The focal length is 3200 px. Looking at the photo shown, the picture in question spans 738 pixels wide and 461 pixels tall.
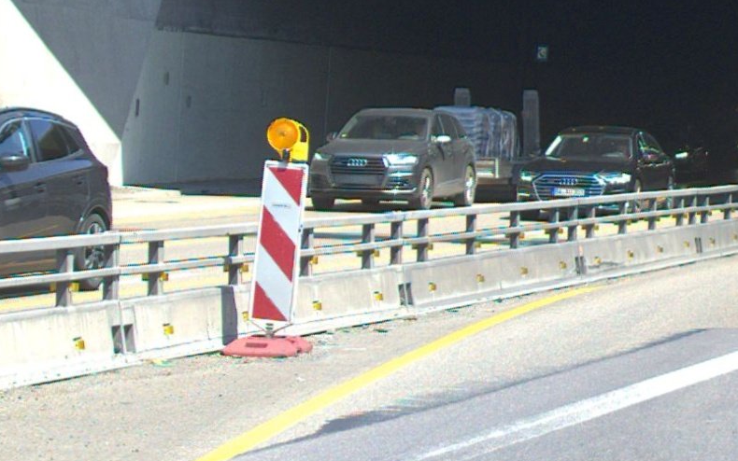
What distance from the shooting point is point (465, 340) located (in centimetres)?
2212

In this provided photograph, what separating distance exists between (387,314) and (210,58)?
129ft

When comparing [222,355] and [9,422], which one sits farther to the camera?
[222,355]

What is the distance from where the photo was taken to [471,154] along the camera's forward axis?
54319 millimetres

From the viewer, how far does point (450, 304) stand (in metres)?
25.5

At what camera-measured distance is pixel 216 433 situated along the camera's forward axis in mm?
15465

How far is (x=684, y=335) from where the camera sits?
908 inches

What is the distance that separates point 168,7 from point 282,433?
46.4 metres

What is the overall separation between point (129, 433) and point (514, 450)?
194cm

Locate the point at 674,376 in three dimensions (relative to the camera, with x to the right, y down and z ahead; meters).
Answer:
(1.82, 0.87, 19.13)

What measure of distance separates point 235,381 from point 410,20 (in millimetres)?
59931

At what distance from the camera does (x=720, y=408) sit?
56.4 ft

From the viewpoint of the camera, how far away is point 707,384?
18.8m

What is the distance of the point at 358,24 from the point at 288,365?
54.2 m

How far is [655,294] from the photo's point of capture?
2782 cm

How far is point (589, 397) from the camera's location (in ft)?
58.1

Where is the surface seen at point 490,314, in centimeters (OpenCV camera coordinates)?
(95, 65, 2485)

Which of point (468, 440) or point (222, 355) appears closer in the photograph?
point (468, 440)

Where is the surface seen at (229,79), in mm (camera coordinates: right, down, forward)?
(-2809, -3011, 64382)

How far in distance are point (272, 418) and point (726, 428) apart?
2.28 metres
